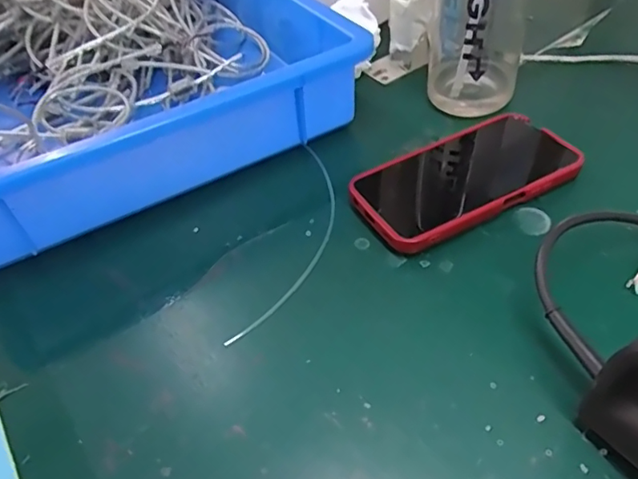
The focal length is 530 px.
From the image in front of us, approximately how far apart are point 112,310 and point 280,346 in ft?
0.417

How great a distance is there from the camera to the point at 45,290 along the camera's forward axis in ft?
1.221

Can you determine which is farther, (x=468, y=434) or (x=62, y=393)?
(x=62, y=393)

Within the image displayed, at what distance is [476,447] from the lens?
28.1 centimetres

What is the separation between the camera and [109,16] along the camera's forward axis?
0.547 meters

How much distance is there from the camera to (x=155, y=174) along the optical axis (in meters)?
0.393

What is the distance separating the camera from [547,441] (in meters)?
0.279

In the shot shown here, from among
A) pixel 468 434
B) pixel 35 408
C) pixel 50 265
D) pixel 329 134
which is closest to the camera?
pixel 468 434

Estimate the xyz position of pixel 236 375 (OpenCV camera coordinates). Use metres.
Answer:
(-0.052, 0.084, 0.324)

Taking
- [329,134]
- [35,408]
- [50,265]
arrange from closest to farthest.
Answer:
[35,408] < [50,265] < [329,134]

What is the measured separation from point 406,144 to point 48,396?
0.334 m

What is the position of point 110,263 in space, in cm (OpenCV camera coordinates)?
(-15.6, 1.8, 38.8)

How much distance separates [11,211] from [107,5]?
0.980 feet

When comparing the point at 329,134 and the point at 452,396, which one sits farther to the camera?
the point at 329,134

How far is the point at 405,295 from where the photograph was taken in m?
0.353

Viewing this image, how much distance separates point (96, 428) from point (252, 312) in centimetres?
11.7

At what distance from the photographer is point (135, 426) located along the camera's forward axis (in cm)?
30.5

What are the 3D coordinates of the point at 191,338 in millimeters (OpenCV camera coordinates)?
(-84, 65, 343)

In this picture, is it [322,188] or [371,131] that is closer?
[322,188]

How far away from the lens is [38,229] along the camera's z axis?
0.370 meters

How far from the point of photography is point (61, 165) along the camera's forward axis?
0.336m

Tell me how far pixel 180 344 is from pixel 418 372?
0.502ft

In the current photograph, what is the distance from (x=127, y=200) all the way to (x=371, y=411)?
238 millimetres
